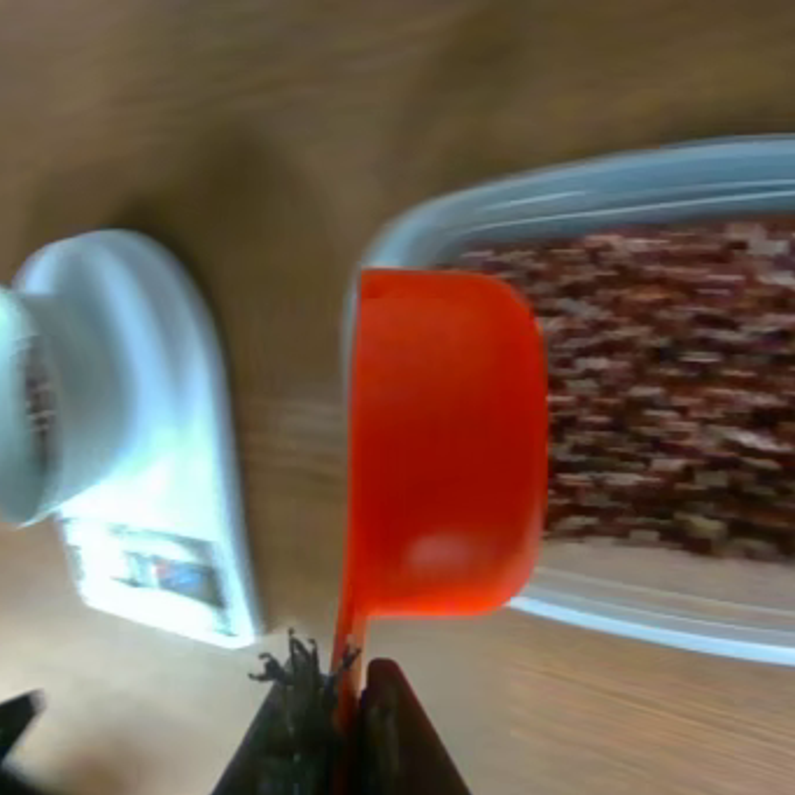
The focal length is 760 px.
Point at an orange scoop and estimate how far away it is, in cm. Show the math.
Position in the image: (446, 350)
Edge pixels: (437, 613), (457, 273)
Size in the image = √((457 - 437)² + (613 - 273)²) = 341 px
Actual size ≈ 4.8 cm
Depth = focal length · actual size / size in the image = 760 · 4.8 / 341 = 10.7 cm
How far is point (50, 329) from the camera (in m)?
0.346
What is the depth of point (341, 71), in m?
0.310
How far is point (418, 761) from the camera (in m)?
0.066
